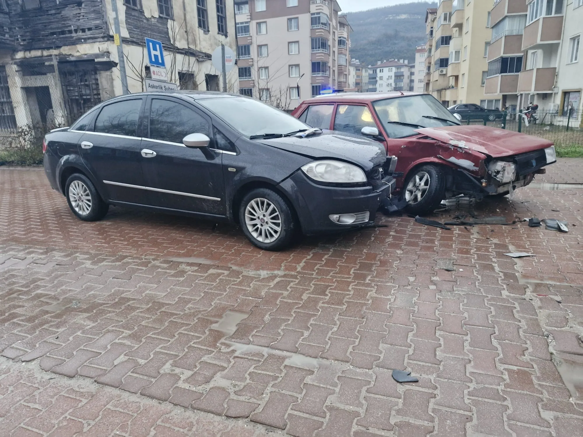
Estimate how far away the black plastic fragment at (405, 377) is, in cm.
280.3
